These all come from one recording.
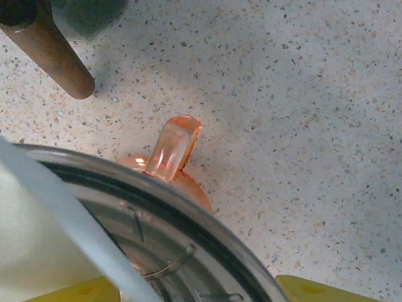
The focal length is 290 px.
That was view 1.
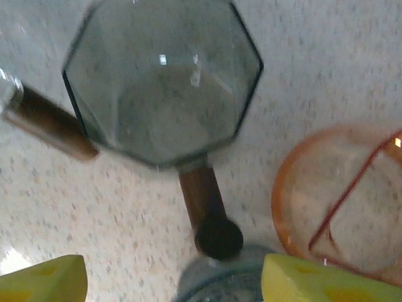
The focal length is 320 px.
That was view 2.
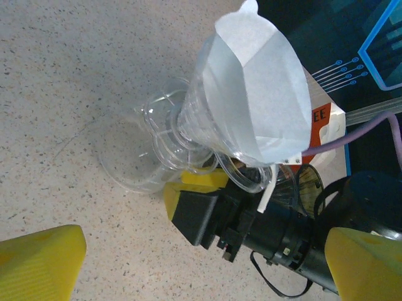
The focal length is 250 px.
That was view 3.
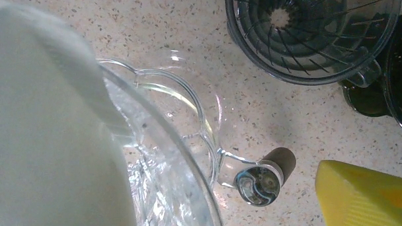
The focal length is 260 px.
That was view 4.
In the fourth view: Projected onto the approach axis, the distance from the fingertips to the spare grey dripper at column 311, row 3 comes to 14.6 cm.
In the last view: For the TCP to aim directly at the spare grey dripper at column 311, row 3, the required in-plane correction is 7.7 cm to the right and 3.5 cm up.
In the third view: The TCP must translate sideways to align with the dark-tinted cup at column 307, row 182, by 20.5 cm to the right.
